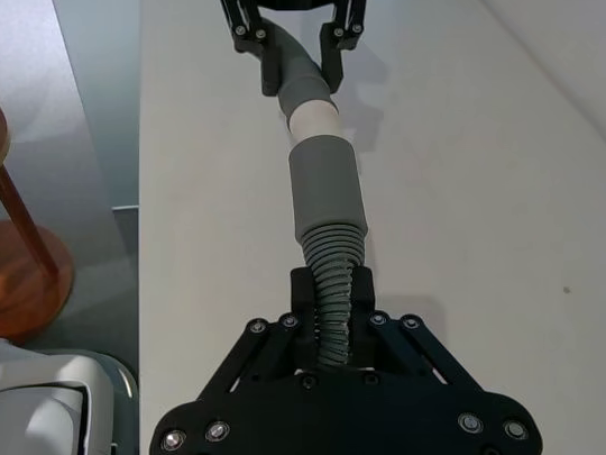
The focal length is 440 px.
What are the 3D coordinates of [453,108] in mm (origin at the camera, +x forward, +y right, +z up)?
(429, 149, 117)

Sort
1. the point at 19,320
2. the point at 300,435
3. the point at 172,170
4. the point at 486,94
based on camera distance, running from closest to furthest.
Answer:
1. the point at 300,435
2. the point at 172,170
3. the point at 486,94
4. the point at 19,320

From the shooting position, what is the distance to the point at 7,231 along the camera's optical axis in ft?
3.440

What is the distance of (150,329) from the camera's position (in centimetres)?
25.5

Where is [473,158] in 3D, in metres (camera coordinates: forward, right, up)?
(0.383, 0.150, 0.060)

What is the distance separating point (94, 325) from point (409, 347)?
0.970 meters

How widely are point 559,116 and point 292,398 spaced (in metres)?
0.426

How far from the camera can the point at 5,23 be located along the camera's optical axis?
162.5cm

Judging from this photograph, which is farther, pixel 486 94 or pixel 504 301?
pixel 486 94

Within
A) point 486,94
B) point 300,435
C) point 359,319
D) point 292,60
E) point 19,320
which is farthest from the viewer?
point 19,320

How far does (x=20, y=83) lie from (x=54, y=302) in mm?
883

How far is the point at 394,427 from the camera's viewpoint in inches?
4.12

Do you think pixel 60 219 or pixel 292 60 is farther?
pixel 60 219

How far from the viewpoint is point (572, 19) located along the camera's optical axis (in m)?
0.460

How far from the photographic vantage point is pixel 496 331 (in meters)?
0.270

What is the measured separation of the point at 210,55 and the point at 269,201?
0.641 ft

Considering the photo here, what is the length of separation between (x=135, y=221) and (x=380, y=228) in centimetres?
93.5

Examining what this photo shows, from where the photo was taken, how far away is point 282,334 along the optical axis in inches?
5.83

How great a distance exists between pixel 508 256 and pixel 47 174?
124.8cm

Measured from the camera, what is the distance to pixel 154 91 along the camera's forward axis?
15.42 inches

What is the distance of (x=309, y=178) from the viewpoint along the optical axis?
0.607ft

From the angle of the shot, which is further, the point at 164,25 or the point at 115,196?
the point at 115,196

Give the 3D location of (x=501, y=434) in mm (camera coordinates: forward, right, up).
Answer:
(103, 47, -49)
